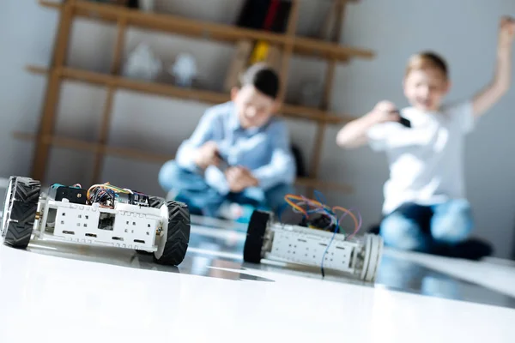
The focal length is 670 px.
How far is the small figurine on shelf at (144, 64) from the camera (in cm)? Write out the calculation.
Edges: (123, 67), (162, 67)
Real span ~ 23.0 cm
Span in the image = 162 - 123 = 39 px
Distance = focal length * real span / span in the image = 670 * 23.0 / 39 = 395.1 cm
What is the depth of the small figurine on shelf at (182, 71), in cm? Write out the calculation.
Edges: (184, 52), (184, 86)
Real span ~ 20.5 cm
Span in the image = 86 - 52 = 34 px
Distance = focal length * real span / span in the image = 670 * 20.5 / 34 = 404.0 cm
